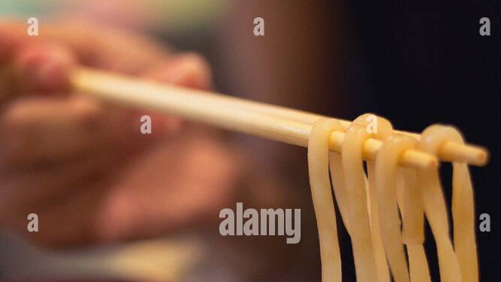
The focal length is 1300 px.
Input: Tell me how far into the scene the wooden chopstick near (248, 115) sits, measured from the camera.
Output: 45.0cm.
